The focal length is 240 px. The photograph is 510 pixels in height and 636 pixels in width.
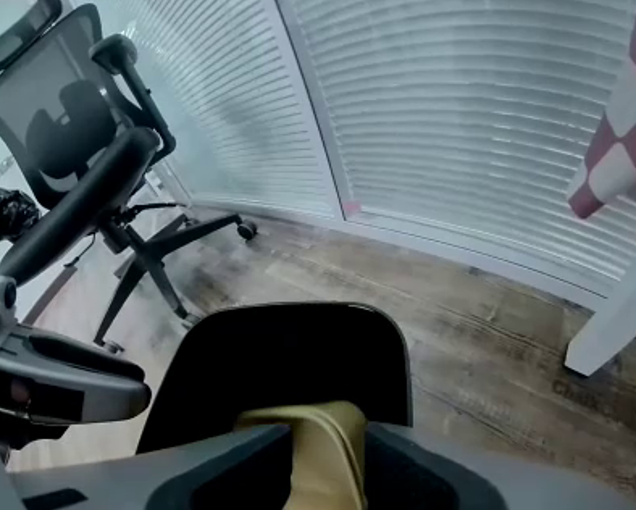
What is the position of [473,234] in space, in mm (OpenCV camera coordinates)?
(334, -54, 475)

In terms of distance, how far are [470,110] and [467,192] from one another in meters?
0.158

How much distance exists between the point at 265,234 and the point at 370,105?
1.741ft

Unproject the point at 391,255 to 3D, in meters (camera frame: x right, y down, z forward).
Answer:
(0.181, -0.001, 0.590)

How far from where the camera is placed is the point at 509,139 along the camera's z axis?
1.085 feet

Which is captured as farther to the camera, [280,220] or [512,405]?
[280,220]

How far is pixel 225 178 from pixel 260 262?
0.457 m

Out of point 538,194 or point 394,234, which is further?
point 394,234

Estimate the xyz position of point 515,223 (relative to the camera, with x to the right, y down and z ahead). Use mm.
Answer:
(386, -77, 405)

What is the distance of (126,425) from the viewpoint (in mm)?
454

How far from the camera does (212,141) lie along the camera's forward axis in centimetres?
83.9

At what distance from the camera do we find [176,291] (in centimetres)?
79.2

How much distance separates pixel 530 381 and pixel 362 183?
54.7 centimetres

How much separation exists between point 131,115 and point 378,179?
0.792 meters

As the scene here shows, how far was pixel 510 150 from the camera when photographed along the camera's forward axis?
340mm

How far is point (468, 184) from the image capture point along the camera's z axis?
42.9 cm

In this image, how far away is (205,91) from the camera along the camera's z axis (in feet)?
2.198

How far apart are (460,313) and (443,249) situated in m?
0.165

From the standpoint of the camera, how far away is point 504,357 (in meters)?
0.332

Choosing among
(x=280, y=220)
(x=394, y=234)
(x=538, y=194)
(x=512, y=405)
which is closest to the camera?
(x=512, y=405)

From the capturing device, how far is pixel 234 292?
675 mm

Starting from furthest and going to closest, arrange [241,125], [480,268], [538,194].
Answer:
[241,125]
[480,268]
[538,194]
